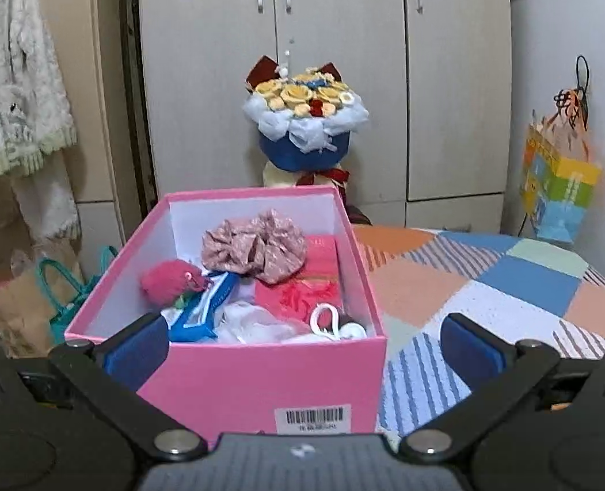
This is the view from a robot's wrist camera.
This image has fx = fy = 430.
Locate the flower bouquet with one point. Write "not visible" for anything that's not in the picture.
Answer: column 304, row 115
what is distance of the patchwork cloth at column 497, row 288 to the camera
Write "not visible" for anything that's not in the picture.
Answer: ~48.5cm
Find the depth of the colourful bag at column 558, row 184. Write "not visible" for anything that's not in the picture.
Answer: ~80.6cm
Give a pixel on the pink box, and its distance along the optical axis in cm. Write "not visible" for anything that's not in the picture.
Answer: column 307, row 383, 25.4cm
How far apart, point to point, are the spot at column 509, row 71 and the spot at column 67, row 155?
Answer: ~137.3cm
